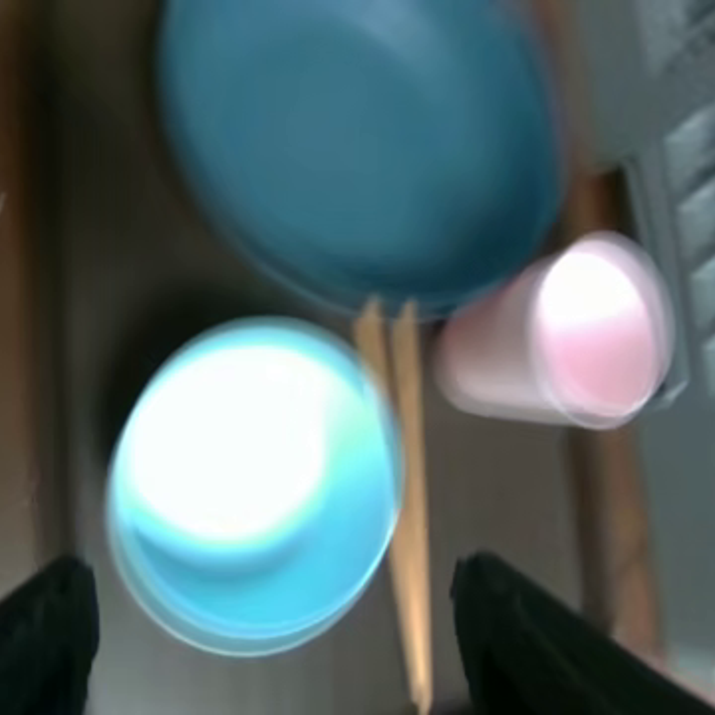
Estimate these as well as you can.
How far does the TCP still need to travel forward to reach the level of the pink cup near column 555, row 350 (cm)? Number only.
17.3
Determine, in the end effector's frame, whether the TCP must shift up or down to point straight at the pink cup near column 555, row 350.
down
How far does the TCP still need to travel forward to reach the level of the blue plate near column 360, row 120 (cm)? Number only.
29.2
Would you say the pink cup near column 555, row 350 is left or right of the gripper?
right
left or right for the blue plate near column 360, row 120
right
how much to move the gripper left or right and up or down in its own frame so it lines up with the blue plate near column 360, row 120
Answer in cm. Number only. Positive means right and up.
[4.8, 3.6]
